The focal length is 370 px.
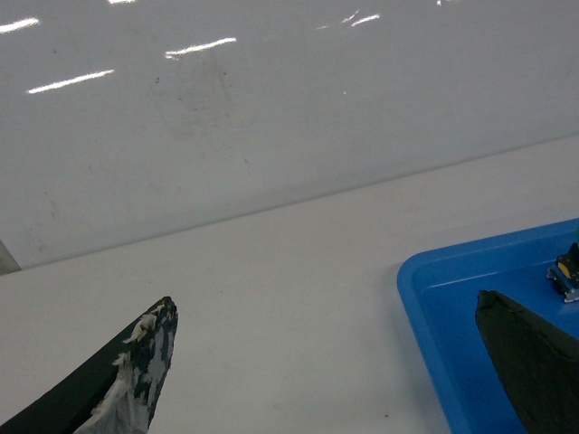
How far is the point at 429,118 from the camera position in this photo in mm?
471

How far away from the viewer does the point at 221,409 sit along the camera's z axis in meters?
0.328

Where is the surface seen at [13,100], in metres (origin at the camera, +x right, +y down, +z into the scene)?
(-0.325, -0.144, 0.413)

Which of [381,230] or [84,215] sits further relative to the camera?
[84,215]

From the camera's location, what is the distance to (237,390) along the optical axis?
0.337 meters

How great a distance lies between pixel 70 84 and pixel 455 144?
48.0 cm

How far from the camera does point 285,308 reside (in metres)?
0.384

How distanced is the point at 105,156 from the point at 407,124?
1.266ft

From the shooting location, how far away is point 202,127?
449mm

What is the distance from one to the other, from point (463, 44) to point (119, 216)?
0.490 m

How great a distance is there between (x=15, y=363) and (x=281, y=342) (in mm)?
305

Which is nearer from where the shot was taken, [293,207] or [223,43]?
[223,43]

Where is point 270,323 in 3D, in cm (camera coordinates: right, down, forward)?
(-2.9, 9.9, 37.6)

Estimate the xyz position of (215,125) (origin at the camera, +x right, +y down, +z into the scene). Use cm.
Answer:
(-10.2, -12.6, 44.9)

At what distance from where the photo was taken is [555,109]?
484 mm

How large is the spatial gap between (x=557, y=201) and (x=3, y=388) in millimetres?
639

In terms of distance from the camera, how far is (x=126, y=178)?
18.62 inches

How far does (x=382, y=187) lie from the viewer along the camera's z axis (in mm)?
483

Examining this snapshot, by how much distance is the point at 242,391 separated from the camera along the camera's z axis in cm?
33.5

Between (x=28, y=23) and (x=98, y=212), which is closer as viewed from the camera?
(x=28, y=23)

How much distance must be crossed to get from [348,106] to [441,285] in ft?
0.790
